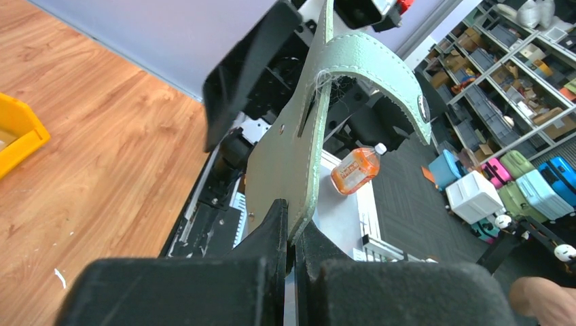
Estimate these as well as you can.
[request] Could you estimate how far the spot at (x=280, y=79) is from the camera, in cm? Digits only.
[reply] 25.6
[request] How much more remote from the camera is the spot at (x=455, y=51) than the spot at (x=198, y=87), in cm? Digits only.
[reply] 462.7
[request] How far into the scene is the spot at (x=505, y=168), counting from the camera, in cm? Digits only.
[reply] 377.3
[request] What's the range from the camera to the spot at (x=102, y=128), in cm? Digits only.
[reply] 61.4
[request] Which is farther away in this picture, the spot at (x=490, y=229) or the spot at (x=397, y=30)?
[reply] spot at (x=490, y=229)
